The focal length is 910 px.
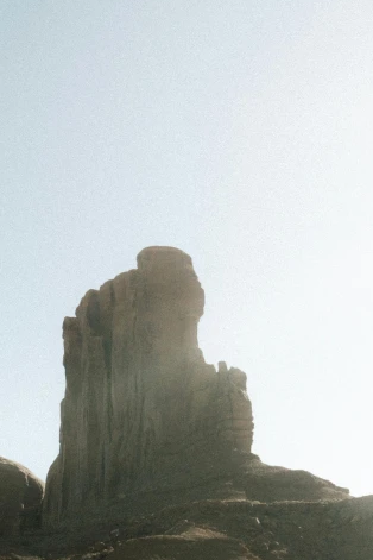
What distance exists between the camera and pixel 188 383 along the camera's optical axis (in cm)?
7879

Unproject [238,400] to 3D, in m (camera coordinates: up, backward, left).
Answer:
(-9.46, -72.15, -4.03)

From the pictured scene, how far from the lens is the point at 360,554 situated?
57.0 meters

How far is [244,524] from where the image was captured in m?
59.3

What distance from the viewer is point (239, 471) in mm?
68418

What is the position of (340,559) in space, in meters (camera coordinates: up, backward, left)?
(-17.23, -57.23, -9.45)

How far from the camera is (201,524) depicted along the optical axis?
5933 centimetres

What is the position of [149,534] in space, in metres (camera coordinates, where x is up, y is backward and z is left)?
(-17.46, -63.03, 2.58)

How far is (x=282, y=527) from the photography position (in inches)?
2356

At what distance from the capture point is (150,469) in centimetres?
7619

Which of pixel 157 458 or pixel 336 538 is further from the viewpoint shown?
pixel 157 458

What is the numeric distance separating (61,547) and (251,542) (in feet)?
63.6

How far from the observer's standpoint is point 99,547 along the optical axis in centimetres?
6367

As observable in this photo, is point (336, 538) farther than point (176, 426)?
No

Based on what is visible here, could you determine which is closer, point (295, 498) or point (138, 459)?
point (295, 498)

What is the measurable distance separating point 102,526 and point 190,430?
10373 mm

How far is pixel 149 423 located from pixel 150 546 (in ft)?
79.5

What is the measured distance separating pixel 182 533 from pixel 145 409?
23324mm

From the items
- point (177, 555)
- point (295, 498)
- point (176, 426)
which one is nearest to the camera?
point (177, 555)

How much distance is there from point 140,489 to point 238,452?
932 cm

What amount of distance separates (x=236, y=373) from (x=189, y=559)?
73.8ft

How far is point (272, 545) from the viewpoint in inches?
2274

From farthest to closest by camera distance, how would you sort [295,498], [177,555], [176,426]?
1. [176,426]
2. [295,498]
3. [177,555]
